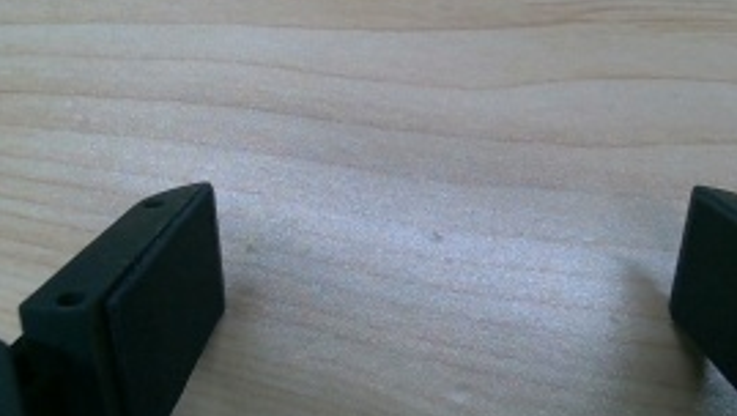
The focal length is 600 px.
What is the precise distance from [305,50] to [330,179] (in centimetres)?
3.2

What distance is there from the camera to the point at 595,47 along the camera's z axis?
12.9 cm

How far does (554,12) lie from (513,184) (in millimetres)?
47

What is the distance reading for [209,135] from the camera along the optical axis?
0.396ft

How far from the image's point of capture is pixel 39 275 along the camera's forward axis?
108 mm

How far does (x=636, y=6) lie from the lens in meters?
0.134

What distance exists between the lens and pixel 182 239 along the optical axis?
0.258ft

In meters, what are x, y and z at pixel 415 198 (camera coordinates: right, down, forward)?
(0.009, -0.002, 0.114)

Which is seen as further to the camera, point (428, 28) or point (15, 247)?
point (428, 28)

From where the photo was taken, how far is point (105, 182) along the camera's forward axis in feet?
0.382

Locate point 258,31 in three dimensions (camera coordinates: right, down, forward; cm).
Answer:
(-2.4, -3.9, 13.2)

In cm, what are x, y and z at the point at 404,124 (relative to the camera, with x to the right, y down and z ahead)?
(0.7, -1.7, 12.1)

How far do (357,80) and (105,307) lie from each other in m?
0.077

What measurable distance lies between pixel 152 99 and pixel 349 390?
7.2 centimetres

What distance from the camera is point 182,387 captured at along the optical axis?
0.079 m

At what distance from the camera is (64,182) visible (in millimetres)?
116

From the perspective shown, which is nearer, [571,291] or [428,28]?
[571,291]

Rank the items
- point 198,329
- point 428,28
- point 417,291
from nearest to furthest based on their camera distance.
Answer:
point 198,329, point 417,291, point 428,28

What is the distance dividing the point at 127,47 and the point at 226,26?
0.021m

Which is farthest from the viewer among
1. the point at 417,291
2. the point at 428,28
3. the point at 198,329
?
the point at 428,28

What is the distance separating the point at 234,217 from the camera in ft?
0.370

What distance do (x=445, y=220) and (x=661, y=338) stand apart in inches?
1.69

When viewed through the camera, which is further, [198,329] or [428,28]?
[428,28]
